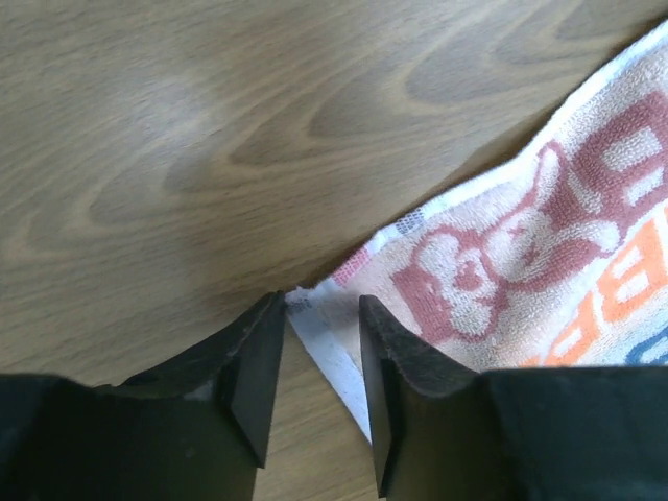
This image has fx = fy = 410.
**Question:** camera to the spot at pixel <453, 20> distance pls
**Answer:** Measured from the camera, the spot at pixel <453, 20> is 0.132 meters away.

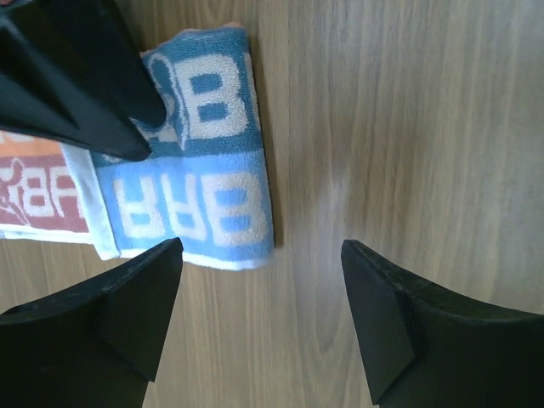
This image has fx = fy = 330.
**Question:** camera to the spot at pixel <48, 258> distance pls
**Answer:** Measured from the camera, the spot at pixel <48, 258> is 0.300 meters away.

